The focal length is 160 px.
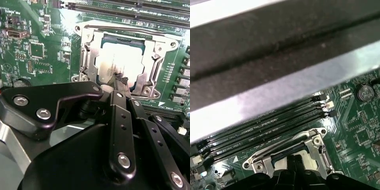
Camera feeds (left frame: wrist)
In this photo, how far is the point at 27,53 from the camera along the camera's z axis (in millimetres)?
181

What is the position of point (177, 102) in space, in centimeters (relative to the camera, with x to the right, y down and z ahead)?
(9.0, 0.8, 16.4)

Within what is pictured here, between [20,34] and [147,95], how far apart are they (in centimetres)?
14.5

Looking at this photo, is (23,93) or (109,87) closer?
(23,93)

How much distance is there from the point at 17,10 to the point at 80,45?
0.232 ft

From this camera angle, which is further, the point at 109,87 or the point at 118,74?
the point at 118,74

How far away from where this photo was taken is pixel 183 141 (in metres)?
0.099

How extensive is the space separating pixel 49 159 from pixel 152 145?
5.0 cm

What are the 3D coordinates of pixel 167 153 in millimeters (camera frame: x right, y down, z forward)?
(37, 30, 76)

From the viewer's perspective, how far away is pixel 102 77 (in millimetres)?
167

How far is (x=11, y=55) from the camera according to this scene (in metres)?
0.187

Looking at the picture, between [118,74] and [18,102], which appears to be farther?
[118,74]

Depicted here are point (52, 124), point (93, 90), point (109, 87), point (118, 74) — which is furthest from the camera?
point (118, 74)

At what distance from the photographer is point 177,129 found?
0.174 meters

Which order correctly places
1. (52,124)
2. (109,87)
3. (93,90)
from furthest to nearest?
(109,87) → (93,90) → (52,124)

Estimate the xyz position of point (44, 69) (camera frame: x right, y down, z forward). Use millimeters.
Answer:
(-58, -30, 186)

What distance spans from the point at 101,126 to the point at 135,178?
32 millimetres

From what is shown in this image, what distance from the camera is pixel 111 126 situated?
8.2 centimetres

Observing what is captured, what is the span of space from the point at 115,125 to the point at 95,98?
0.106 ft

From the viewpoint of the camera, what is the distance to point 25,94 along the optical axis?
0.081 metres

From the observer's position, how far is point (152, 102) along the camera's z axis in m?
0.178

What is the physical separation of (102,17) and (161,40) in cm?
6.0

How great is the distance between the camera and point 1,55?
19.0cm
